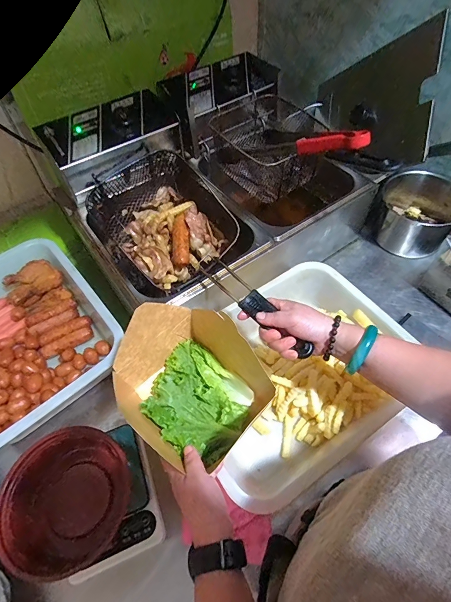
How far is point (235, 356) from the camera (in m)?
0.391
